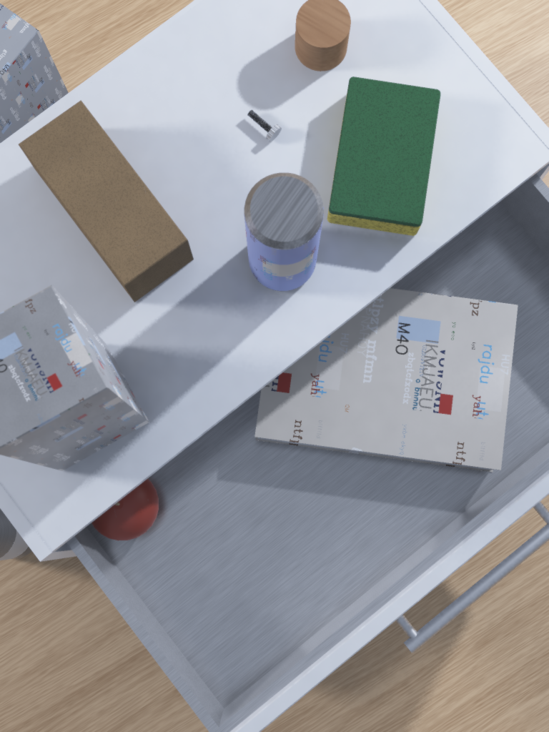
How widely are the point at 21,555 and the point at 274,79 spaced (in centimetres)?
58.2

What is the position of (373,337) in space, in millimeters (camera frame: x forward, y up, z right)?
(907, 24, 85)

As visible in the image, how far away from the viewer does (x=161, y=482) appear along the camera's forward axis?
0.923m

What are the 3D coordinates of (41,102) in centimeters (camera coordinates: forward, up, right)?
(105.6, 26.3, -23.3)

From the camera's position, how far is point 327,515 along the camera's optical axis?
0.919 m

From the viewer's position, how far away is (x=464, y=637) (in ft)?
3.774

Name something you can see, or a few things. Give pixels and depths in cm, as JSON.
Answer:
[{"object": "box", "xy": [59, 385], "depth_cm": 61.2}, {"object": "bolt", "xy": [265, 126], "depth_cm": 84.0}]

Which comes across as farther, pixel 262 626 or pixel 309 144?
pixel 262 626

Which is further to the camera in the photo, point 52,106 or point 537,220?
point 537,220

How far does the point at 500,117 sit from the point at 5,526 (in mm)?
592

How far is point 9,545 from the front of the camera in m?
1.039

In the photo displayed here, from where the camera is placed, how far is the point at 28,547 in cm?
113.0

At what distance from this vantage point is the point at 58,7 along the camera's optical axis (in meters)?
1.260

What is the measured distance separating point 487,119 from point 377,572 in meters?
0.390

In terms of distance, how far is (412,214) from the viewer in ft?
2.644

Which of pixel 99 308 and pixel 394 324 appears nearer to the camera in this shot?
pixel 99 308

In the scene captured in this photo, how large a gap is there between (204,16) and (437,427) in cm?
39.0

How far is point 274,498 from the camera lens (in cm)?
92.1
